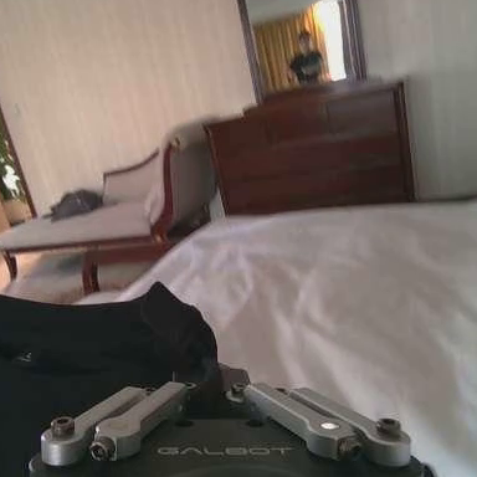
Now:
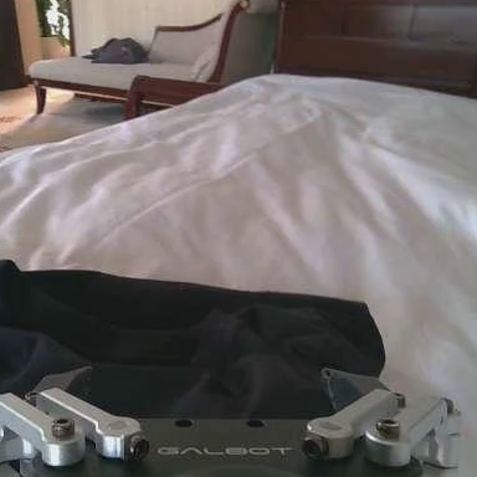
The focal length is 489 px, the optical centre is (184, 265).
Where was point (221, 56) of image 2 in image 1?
[167, 194]
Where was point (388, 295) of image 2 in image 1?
out of view
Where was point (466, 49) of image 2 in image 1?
[385, 131]
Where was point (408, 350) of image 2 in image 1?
out of view
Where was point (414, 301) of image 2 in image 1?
out of view
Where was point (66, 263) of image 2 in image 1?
out of view
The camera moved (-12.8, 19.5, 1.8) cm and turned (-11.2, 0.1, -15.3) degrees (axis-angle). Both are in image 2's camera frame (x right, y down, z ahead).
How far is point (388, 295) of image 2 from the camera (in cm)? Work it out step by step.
Same point in image 1: out of view, so can't triangulate
Depth ≈ 44.4 cm
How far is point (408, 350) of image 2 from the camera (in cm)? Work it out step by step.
Same point in image 1: out of view, so can't triangulate
Depth ≈ 38.1 cm
